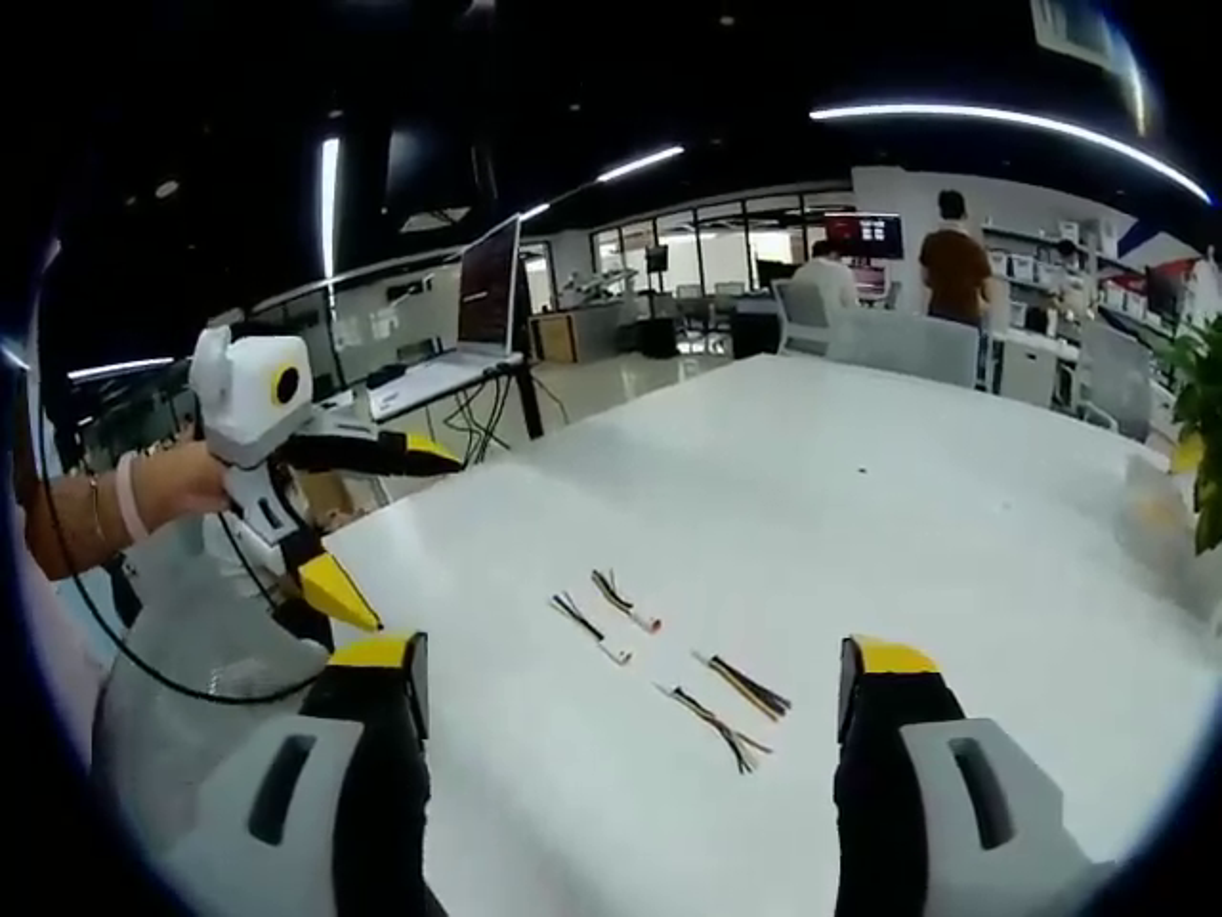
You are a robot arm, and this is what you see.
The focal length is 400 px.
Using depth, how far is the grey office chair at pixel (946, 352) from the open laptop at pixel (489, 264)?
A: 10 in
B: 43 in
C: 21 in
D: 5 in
B: 43 in
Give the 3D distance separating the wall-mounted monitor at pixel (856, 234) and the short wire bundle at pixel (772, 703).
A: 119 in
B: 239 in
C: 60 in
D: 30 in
A: 119 in
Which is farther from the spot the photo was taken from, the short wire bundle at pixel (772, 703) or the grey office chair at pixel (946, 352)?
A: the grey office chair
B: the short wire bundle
A: the grey office chair
